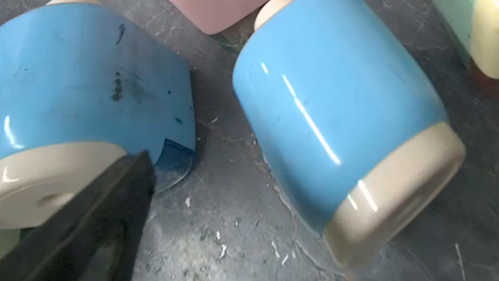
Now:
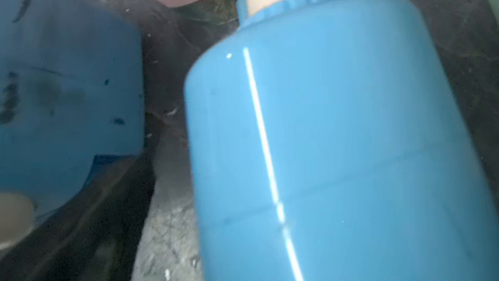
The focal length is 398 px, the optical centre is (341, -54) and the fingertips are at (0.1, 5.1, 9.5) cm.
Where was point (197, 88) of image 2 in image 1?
[239, 67]
